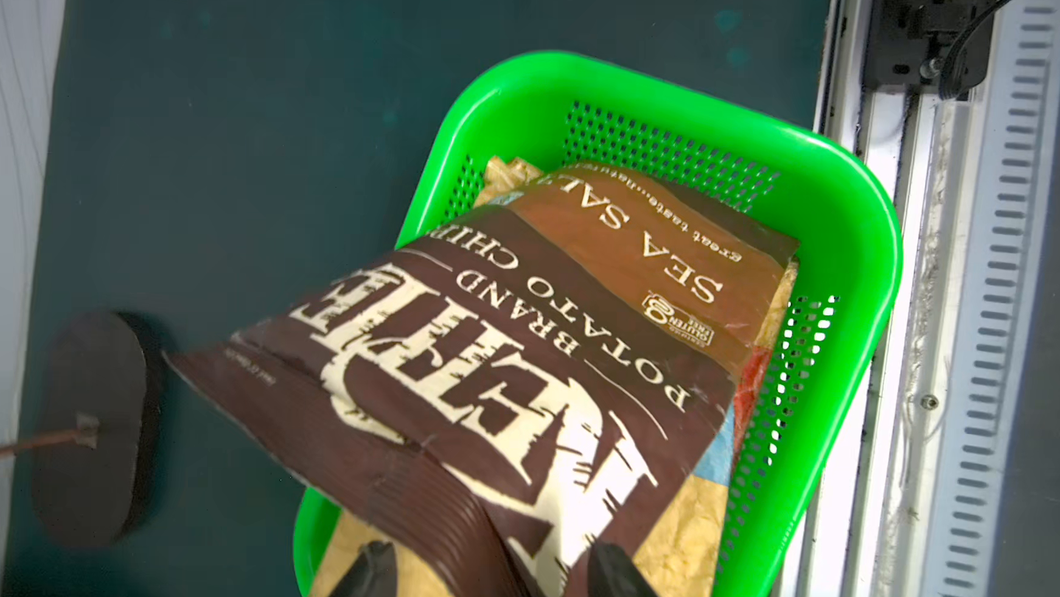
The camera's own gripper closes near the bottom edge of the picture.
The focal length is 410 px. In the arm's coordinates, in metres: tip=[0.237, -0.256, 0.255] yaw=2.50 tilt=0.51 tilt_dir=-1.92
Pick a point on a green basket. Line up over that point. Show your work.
Green basket: pixel (862, 247)
Where the gripper would land: (506, 524)
Offset right in the picture ≈ 0.174 m
Offset up in the picture ≈ 0.094 m
Picture right, in the arm's axes = (cos(yaw), sin(yaw)) = (cos(2.50), sin(2.50)) = (-0.801, 0.598)
Picture up, in the arm's axes = (-sin(yaw), cos(yaw)) = (-0.598, -0.801)
Move = offset right × picture right + offset up × picture up = 0.174 × (-0.801, 0.598) + 0.094 × (-0.598, -0.801) = (-0.196, 0.029) m
Target = tip + move = (0.237, -0.256) + (-0.196, 0.029) = (0.041, -0.227) m
Length of the move = √((-0.196)² + 0.029²) = 0.198 m
Lined up before moving (within 0.02 m)? 0.198 ≥ 0.02, so no
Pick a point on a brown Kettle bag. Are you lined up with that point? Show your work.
Brown Kettle bag: pixel (517, 360)
Where the gripper would land: (506, 524)
Offset right in the picture ≈ 0.000 m
Offset up in the picture ≈ 0.042 m
Picture right, in the arm's axes = (cos(yaw), sin(yaw)) = (cos(2.50), sin(2.50)) = (-0.801, 0.598)
Picture up, in the arm's axes = (-sin(yaw), cos(yaw)) = (-0.598, -0.801)
Move = offset right × picture right + offset up × picture up = 0.000 × (-0.801, 0.598) + 0.042 × (-0.598, -0.801) = (-0.025, -0.034) m
Target = tip + move = (0.237, -0.256) + (-0.025, -0.034) = (0.212, -0.290) m
Length of the move = √((-0.025)² + (-0.034)²) = 0.042 m
Lined up (within 0.02 m)? 0.042 ≥ 0.02, so no
